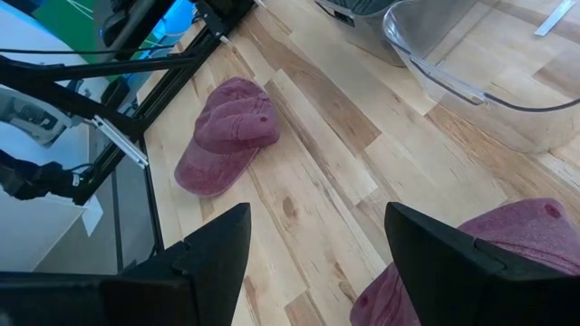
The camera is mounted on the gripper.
Assuming camera axes x right, y down, z forward, what's the position vector of the hat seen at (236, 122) with respect to the gripper fingertips, in cm?
(-9.4, -7.6, 30.9)
Relative to the point where the closed fingertips meet, find the position of the stitched brim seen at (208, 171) along the camera axes x right, y down, z forward. Give the answer in cm.
(-14.6, -0.6, 35.0)
